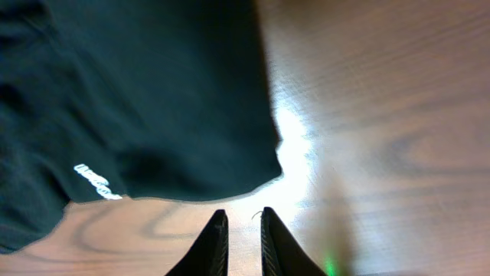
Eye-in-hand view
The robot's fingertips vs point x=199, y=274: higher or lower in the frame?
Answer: Higher.
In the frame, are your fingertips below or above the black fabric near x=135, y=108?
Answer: Below.
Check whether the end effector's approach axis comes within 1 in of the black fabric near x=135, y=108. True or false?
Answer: False.
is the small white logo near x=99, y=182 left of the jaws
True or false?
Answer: True.
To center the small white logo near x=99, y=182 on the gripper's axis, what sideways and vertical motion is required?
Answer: Left 113 mm / down 43 mm.
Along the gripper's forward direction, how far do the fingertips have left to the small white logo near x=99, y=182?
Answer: 90 mm.
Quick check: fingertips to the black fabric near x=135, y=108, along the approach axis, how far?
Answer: 75 mm.
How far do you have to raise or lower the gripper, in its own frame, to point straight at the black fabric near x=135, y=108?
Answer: Up 23 mm.
